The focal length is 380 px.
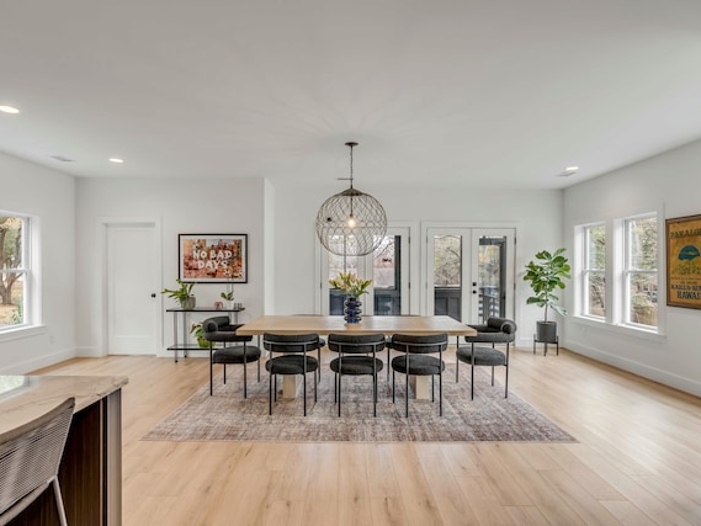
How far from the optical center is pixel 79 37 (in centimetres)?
212

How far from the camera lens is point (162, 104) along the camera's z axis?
3.01m

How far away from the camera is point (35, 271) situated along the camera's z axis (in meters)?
4.97

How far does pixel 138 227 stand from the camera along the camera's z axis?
574 cm

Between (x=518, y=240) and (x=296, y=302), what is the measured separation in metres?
3.90

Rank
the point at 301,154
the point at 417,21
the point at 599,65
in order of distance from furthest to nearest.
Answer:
1. the point at 301,154
2. the point at 599,65
3. the point at 417,21

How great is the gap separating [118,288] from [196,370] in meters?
1.94

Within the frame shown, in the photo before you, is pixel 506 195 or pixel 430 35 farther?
pixel 506 195

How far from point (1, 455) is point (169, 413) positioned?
9.16 feet

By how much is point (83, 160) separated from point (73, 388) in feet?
14.0

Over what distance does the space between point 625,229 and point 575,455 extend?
3.70 m

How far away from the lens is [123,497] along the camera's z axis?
2.24 metres

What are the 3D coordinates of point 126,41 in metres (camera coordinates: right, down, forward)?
(-1.29, -1.27, 2.16)

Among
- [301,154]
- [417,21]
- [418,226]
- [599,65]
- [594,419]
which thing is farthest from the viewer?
[418,226]

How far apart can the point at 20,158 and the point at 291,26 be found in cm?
449

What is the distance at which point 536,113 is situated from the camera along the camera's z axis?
3.26m

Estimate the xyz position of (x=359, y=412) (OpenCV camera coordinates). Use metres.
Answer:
(0.08, 1.40, 3.56)

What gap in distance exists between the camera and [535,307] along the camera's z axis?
21.4ft

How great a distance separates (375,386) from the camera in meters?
3.53

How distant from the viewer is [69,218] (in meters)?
5.51

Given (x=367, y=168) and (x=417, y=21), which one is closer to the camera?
(x=417, y=21)

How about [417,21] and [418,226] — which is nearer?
[417,21]

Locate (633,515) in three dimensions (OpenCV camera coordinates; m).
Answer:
(1.57, 1.40, 2.13)
